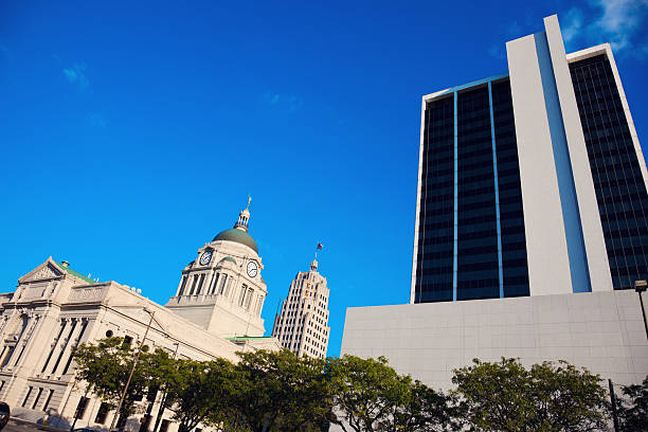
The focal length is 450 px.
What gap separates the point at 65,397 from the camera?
205 ft

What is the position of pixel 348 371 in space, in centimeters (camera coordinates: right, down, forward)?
(222, 1385, 4041)

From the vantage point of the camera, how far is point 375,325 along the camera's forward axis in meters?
65.2

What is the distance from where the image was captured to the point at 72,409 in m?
62.9

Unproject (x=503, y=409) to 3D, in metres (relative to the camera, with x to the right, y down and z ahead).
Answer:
(14.11, 15.19, 35.56)

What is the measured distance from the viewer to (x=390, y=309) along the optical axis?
6519cm

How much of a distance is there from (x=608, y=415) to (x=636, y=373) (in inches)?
363

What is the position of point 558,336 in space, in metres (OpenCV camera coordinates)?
(27.33, 14.00, 52.72)

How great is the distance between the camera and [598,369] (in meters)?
49.1

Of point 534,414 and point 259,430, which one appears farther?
point 259,430

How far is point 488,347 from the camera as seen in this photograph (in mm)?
56062

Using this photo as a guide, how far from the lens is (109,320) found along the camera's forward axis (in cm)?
7144

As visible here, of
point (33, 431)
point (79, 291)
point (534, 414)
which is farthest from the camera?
point (79, 291)

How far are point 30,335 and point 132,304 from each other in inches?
652

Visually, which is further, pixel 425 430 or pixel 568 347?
pixel 568 347

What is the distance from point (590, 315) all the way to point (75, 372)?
6892 centimetres

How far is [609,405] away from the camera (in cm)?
3497

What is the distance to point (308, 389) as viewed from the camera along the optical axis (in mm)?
42500

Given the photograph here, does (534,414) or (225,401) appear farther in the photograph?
(225,401)

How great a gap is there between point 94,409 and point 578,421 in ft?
204

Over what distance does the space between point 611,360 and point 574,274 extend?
33977mm

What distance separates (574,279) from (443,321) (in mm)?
34042

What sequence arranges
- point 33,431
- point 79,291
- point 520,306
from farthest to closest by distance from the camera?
point 79,291
point 520,306
point 33,431
